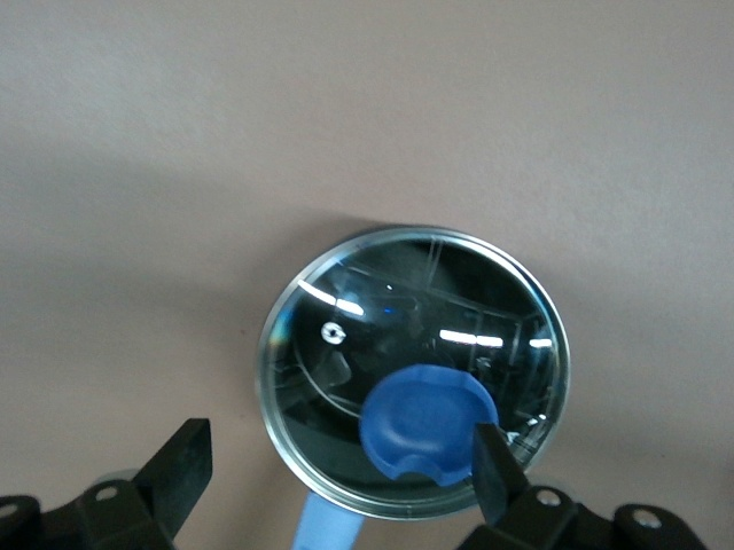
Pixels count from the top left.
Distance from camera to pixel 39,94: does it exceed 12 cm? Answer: Yes
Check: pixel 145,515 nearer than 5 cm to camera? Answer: No
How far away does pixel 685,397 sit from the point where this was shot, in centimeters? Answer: 34.0 cm
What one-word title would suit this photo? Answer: Lid
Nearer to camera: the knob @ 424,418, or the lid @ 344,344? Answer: The knob
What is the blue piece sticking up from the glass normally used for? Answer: It is a knob for gripping and lifting the lid.
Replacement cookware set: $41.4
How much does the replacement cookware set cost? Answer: It costs $41.4.
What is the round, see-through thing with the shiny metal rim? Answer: It is a glass lid for a pot or pan.
